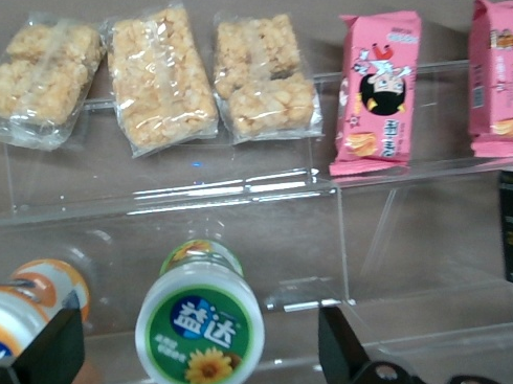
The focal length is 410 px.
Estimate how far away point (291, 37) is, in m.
0.306
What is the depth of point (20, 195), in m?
0.329
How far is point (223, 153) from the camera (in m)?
0.338
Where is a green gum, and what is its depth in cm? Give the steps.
Location: (201, 330)
Edge pixels: (137, 352), (255, 295)
Apparent size = sqrt((255 - 137)^2 + (352 - 295)^2) = 131 px
Physical size ≈ 5.5 cm
Depth = focal length * physical size / apparent size = 410 * 5.5 / 131 = 17.2 cm
